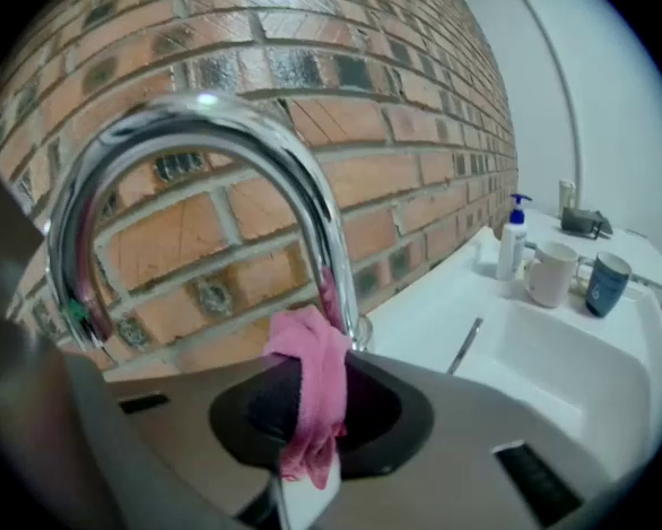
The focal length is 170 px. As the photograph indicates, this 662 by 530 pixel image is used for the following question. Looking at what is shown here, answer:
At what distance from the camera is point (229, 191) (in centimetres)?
11.7

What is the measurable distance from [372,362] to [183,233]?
0.162 metres

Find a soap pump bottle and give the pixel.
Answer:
(513, 246)

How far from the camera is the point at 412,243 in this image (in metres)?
0.245

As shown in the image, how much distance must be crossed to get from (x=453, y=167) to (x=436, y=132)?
0.080 meters

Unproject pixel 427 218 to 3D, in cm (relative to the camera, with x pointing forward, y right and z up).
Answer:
(24.8, 15.6, 7.4)

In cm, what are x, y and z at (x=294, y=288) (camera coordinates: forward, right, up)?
(17.1, -3.8, -2.5)

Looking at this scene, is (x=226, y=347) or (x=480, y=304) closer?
(x=226, y=347)

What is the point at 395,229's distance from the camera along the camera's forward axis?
218 mm

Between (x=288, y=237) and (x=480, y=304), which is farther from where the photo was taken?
(x=480, y=304)

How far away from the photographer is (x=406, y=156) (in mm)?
192

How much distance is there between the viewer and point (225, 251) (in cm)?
12.9

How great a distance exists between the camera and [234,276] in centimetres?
13.9

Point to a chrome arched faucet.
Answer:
(205, 118)

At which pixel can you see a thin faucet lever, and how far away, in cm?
[464,346], 19.5 cm

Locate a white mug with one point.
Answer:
(551, 276)

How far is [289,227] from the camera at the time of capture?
151mm

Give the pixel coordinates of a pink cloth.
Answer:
[310, 405]

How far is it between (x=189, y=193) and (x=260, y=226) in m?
0.064

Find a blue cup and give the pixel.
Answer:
[608, 285]

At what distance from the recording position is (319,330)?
10.1cm

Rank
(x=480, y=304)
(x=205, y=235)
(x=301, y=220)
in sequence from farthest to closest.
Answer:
(x=480, y=304) → (x=205, y=235) → (x=301, y=220)

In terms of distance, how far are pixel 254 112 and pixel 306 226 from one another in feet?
0.178
